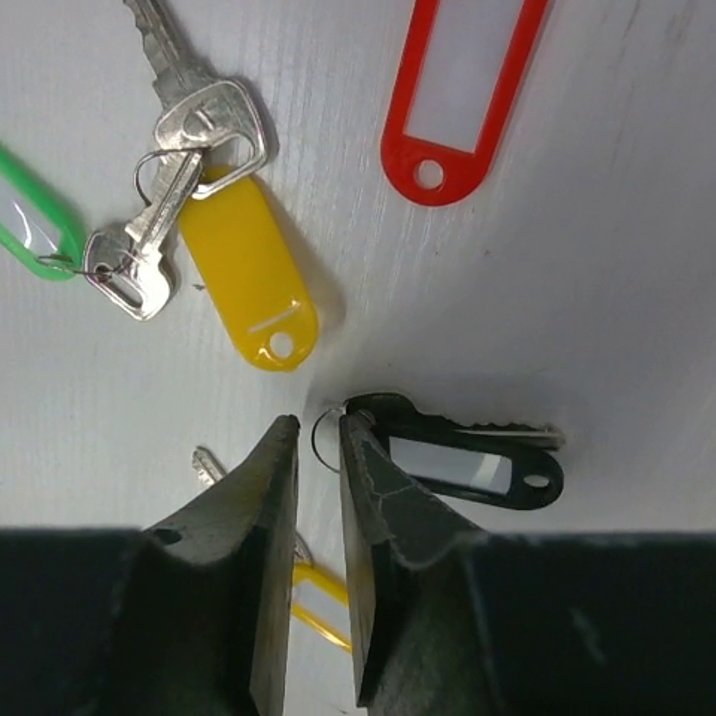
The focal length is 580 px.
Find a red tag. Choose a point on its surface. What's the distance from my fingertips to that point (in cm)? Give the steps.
Where the fingertips would meet: at (319, 426), depth ≈ 14.9 cm
Red tag: at (437, 148), depth ≈ 11.4 cm
Forward = object depth - fingertip depth = 11.4 - 14.9 = -3.5 cm
Right of the fingertips ≈ 2.4 cm
Down from the fingertips ≈ -5.9 cm
Total distance = sqrt(forward^2 + right^2 + down^2) = sqrt((-3.5)^2 + 2.4^2 + (-5.9)^2) = 7.3 cm
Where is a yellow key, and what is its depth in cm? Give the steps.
Position in the image: (239, 249)
Edge pixels: (213, 196), (293, 368)
Size in pixels = sqrt((293 - 213)^2 + (368 - 196)^2) = 190 px
True size ≈ 4.3 cm
Distance from the camera = focal length * true size / size in pixels = 580 * 4.3 / 190 = 13.1 cm
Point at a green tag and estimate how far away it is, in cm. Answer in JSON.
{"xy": [30, 220], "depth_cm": 15.0}
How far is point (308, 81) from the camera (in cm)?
11.6
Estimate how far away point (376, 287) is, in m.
0.133
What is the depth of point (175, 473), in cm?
18.2
